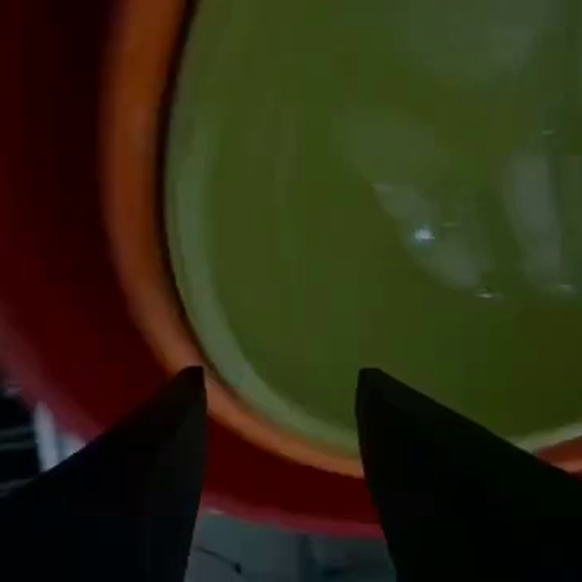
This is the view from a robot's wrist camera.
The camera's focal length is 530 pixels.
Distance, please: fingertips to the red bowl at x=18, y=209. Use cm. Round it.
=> roughly 6 cm
